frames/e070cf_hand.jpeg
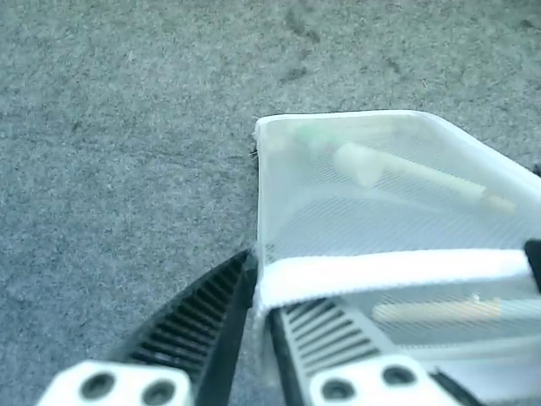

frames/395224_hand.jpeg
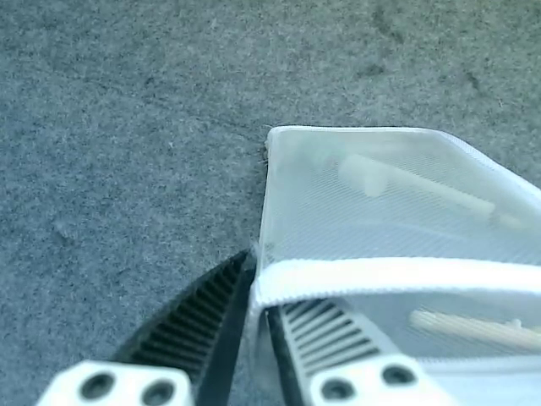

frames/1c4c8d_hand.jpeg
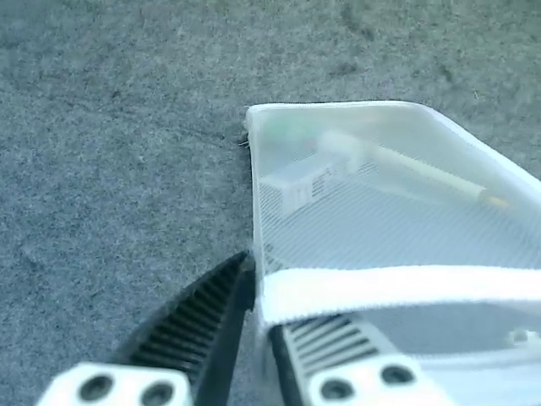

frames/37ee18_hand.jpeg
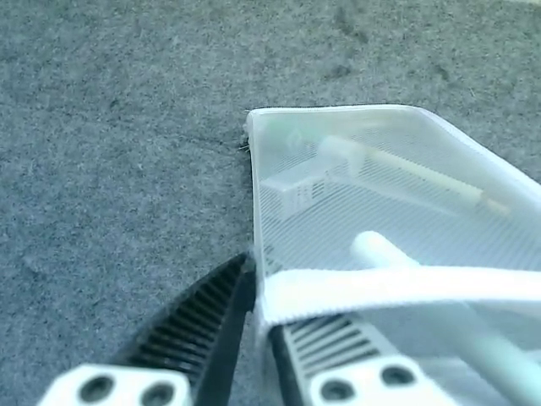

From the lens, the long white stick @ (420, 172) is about 25.5 centimeters away.
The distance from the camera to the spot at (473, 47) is 28.0 centimeters.
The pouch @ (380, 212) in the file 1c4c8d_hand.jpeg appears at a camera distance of 24.6 centimeters.
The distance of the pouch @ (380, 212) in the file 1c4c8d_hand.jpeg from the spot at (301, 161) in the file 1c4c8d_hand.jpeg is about 6.1 centimeters.
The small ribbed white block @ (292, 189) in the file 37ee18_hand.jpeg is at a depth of 25.7 centimeters.
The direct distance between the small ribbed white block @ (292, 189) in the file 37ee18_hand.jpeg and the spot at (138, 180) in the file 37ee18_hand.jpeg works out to 11.3 centimeters.
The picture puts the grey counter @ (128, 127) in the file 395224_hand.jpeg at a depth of 27.7 centimeters.
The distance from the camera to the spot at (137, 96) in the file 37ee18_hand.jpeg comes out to 29.3 centimeters.
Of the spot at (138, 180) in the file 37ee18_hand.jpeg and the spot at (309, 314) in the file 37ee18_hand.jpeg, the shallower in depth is the spot at (309, 314) in the file 37ee18_hand.jpeg.
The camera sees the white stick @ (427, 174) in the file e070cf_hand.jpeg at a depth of 24.3 centimeters.
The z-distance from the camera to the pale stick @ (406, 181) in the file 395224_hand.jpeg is 24.9 centimeters.
